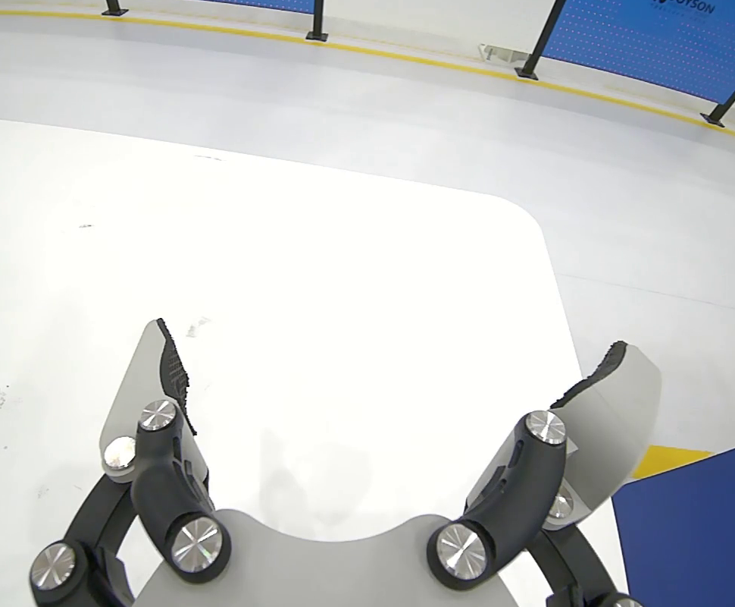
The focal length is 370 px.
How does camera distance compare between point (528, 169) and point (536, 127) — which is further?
point (536, 127)

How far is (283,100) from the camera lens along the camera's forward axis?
1757mm

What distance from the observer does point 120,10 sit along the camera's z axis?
2.134 metres

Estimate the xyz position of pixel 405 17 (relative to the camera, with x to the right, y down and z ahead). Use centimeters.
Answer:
(21.3, -173.9, 222.6)

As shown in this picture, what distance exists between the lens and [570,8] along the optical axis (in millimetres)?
2144

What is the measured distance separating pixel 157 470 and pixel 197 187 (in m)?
0.352

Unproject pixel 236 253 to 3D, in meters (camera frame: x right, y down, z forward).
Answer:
(-0.121, -0.040, 0.317)

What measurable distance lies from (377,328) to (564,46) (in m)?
2.844

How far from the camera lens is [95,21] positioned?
6.650 ft

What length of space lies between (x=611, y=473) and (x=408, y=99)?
218.0 centimetres

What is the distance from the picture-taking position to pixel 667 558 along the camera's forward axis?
0.652 meters

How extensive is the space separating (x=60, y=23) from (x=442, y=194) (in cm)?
293.0

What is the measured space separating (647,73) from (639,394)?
3.227 meters

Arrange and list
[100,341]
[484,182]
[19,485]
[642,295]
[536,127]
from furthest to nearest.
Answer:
[536,127] > [484,182] > [642,295] > [100,341] > [19,485]

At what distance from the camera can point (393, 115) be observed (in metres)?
1.823

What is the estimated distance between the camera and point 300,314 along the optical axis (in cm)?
28.9

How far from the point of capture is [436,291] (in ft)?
1.065

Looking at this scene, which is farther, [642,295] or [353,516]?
[642,295]

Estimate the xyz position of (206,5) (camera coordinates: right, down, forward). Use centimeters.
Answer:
(-101.8, -185.2, 216.9)

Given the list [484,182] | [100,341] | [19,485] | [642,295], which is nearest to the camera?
[19,485]

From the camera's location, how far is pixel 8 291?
0.856 feet

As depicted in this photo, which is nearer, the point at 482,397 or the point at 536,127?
the point at 482,397

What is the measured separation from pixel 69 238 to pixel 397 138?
1610mm
